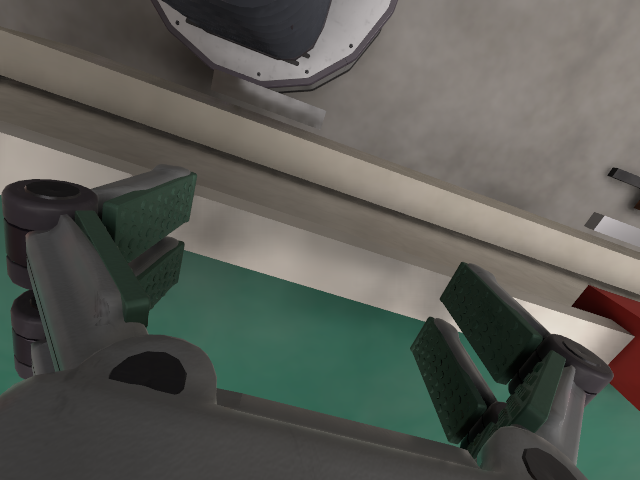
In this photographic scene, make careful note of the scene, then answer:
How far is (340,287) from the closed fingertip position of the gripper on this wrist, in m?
0.03

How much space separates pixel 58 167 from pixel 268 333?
0.422ft

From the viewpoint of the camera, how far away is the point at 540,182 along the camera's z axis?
1033 mm

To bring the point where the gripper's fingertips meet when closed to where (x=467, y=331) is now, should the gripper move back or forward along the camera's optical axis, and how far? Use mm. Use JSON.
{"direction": "back", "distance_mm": 19}

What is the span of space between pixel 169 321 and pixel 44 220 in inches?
4.76

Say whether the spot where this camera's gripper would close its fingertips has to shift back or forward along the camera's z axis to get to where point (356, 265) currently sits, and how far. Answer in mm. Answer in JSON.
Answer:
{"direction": "forward", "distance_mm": 24}

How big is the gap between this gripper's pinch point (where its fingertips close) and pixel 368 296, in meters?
0.04

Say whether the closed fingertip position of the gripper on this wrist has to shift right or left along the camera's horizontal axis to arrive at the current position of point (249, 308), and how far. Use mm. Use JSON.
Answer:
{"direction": "left", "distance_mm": 37}

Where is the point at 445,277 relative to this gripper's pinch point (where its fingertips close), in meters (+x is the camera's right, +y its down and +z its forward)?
(0.067, 0.006, 0.026)

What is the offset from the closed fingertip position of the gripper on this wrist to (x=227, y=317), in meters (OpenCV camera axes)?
(-0.050, 0.030, 0.037)

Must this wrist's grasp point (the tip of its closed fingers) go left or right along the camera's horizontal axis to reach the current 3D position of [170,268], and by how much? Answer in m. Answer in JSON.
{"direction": "left", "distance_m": 0.057}

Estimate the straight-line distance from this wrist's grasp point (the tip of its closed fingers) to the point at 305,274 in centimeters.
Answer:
2.7

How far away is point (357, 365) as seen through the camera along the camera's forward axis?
17.9cm

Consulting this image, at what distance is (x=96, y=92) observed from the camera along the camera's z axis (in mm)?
519

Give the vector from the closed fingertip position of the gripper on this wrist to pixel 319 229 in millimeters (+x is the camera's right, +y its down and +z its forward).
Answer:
(1, -19, 24)

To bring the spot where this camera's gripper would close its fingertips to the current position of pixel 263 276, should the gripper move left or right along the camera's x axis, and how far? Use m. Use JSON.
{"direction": "left", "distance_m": 0.028}

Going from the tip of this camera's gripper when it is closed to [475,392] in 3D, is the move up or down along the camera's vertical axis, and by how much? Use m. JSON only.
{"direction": "down", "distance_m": 0.038}

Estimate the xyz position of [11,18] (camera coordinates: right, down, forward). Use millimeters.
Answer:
(-893, -641, 859)

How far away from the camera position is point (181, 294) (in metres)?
0.16

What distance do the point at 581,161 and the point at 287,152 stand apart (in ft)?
3.45
